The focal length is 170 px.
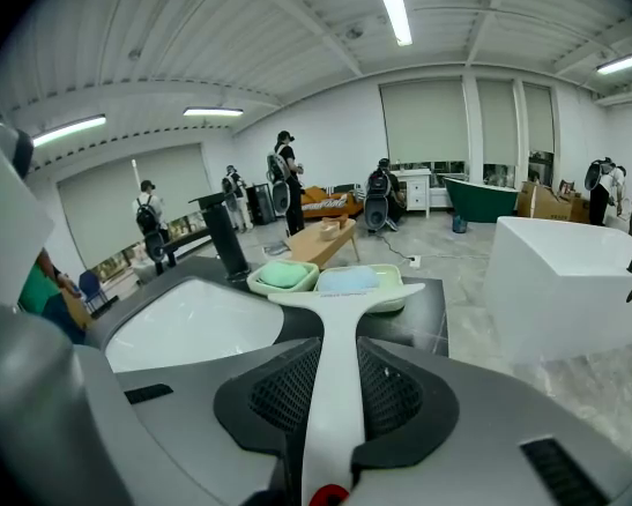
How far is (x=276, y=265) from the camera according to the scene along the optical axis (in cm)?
30.1

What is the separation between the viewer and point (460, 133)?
2.09 meters

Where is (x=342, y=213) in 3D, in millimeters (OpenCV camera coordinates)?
(493, -754, 3208)

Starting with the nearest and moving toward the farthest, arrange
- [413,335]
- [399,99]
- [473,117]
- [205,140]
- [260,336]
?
1. [413,335]
2. [260,336]
3. [473,117]
4. [399,99]
5. [205,140]

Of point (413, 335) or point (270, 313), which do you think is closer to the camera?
point (413, 335)

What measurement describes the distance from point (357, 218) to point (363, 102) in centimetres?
230.0

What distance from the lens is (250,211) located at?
4.61 metres

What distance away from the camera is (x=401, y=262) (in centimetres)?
159.5

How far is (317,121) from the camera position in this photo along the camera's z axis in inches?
125.96

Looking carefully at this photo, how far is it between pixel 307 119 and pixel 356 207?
2236 millimetres

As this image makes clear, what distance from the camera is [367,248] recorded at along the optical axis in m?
2.03

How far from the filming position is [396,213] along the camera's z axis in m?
2.43

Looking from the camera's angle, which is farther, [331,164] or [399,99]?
[331,164]

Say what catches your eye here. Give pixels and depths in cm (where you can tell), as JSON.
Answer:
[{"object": "green soap dish", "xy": [285, 274], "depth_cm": 27.8}, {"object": "blue soap dish", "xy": [359, 276], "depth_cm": 23.0}, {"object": "squeegee", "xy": [331, 343]}]

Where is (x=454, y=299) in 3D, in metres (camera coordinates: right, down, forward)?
(0.987, 0.340, 1.001)

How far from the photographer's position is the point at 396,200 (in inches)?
91.37

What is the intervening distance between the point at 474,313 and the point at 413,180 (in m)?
2.20

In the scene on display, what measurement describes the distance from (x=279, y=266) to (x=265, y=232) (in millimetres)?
3670
